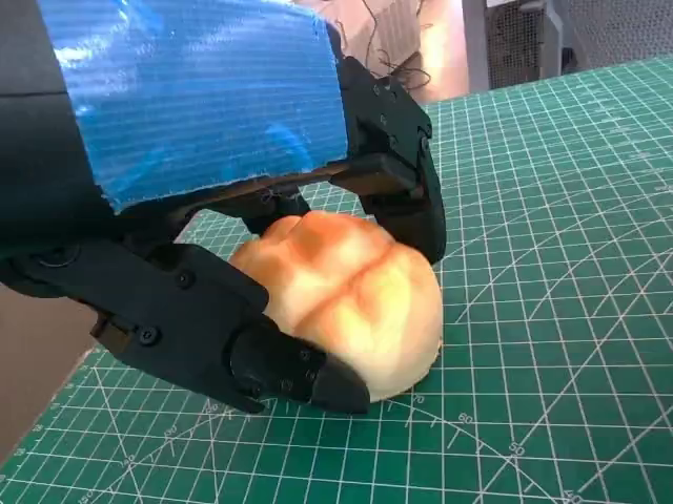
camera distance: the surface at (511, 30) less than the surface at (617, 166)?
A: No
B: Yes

A

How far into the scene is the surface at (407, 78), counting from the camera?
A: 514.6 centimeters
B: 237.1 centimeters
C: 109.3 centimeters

B

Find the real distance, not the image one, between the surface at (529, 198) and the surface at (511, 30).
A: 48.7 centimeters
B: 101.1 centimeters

B

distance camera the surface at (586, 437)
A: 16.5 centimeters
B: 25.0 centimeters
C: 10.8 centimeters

C

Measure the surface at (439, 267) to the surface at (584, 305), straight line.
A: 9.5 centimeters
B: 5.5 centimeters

B

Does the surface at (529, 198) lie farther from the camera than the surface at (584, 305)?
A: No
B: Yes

B

